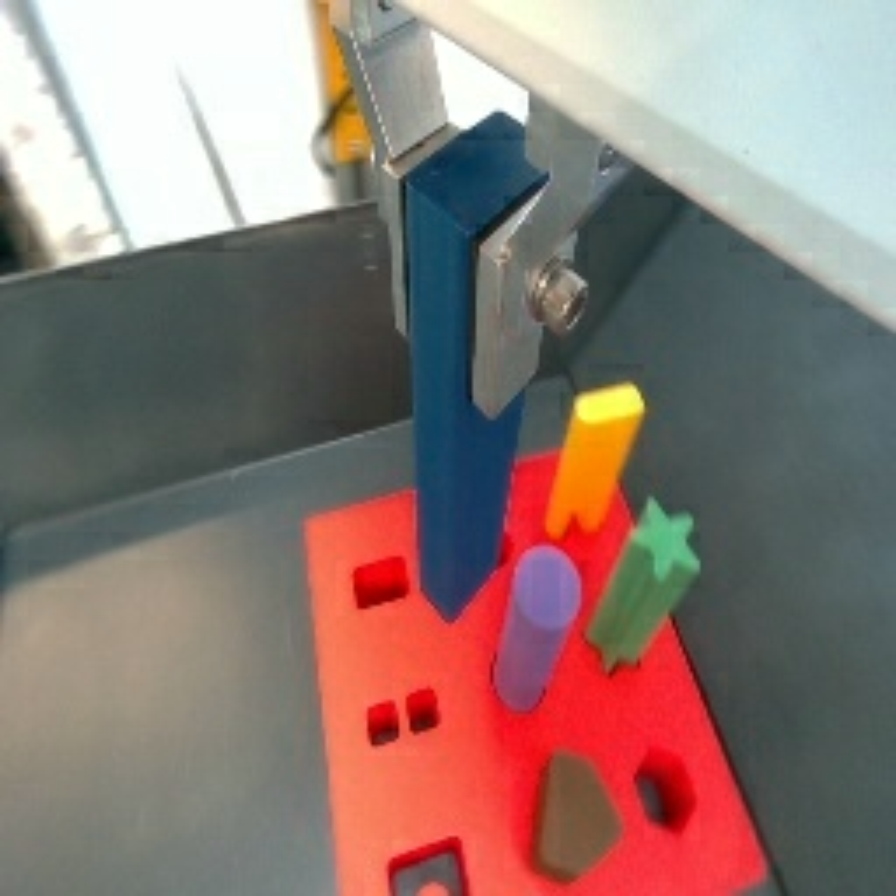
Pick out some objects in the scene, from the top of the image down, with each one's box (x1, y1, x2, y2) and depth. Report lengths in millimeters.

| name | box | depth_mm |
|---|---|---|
| yellow block | [546, 382, 644, 539] | 312 |
| red board with holes | [304, 455, 766, 896] | 321 |
| green star-shaped block | [588, 497, 700, 672] | 268 |
| purple cylinder | [494, 546, 581, 710] | 258 |
| brown block | [536, 752, 623, 882] | 262 |

